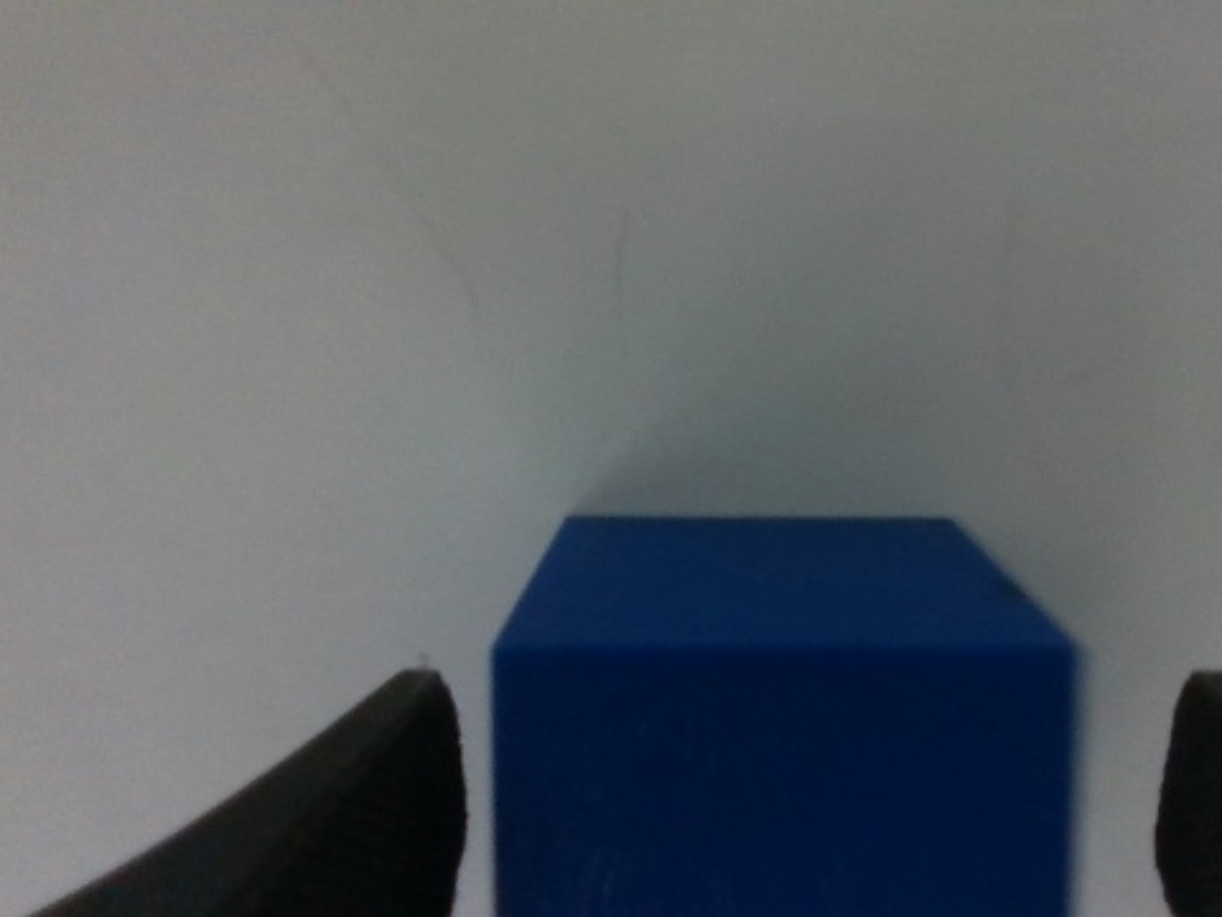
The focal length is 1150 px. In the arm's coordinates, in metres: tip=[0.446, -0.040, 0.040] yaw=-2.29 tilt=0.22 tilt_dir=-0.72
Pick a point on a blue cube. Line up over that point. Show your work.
Blue cube: pixel (787, 727)
Going straight down, the gripper lands at: (813, 763)
Error right in the image ≈ -0.003 m
Error up in the image ≈ 0.012 m
Image right, in the arm's axes = (cos(yaw), sin(yaw)) = (cos(-2.29), sin(-2.29)) = (-0.659, -0.752)
Image up, in the arm's axes = (-sin(yaw), cos(yaw)) = (0.752, -0.659)
Move = error right · image right + error up · image up = -0.003 · (-0.659, -0.752) + 0.012 · (0.752, -0.659) = (0.011, -0.006) m
Target = tip + move = (0.446, -0.040) + (0.011, -0.006) = (0.457, -0.046) m
Distance to move = √(0.011² + (-0.006)²) = 0.013 m
Lined up before the move (within 0.02 m)? 0.013 < 0.02, so yes
